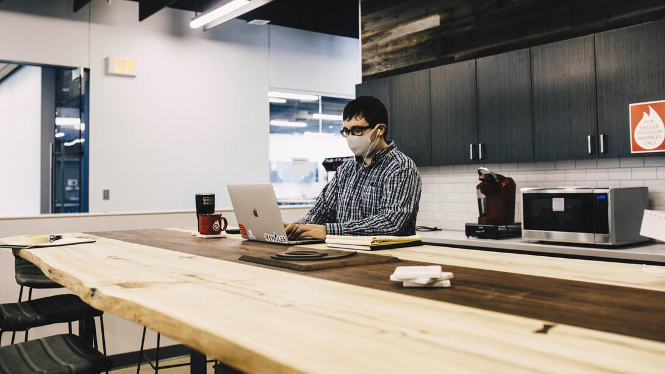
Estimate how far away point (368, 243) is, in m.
1.74
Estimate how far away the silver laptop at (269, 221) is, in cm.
196.0
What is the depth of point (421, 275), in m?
1.03
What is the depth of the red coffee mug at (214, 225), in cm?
222.5
